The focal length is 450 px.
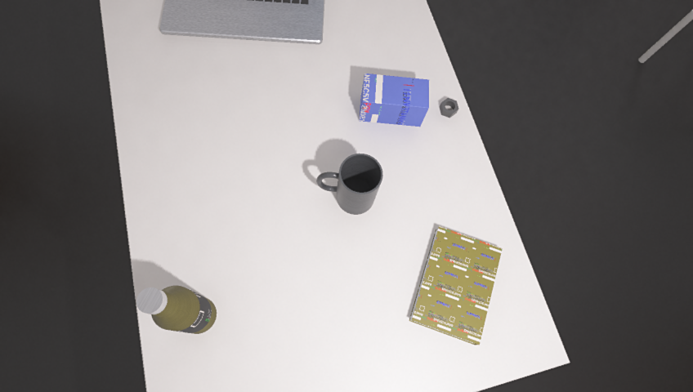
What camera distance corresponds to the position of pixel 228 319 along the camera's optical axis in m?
0.745

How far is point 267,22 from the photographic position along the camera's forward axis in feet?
3.052

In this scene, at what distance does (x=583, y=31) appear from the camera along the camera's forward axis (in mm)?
2089

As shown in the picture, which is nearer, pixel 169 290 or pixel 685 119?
pixel 169 290

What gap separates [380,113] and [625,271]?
140.6cm

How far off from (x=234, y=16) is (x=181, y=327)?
2.089 feet

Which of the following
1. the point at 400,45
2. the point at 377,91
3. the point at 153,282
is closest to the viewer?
the point at 153,282

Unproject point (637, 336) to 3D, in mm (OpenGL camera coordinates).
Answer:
(1063, -513, -1644)

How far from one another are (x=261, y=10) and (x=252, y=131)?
10.85 inches

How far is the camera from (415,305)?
76.2 centimetres

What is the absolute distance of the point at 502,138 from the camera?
1.877m

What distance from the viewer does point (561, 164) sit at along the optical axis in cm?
185.5

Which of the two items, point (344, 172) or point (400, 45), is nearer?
point (344, 172)

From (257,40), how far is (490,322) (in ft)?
2.321

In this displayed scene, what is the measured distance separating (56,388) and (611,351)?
191.1 centimetres

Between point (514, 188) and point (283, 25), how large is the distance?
4.047 feet

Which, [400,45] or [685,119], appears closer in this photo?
[400,45]

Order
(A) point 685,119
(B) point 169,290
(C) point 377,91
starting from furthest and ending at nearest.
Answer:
(A) point 685,119
(C) point 377,91
(B) point 169,290

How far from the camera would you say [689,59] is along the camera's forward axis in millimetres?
2075

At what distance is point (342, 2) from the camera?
0.974 metres

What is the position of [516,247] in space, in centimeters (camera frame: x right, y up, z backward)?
(31.0, -9.3, -81.8)

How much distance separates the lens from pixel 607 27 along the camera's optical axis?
210.6 cm

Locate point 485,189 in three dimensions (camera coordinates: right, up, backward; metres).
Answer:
(0.262, 0.012, -0.851)
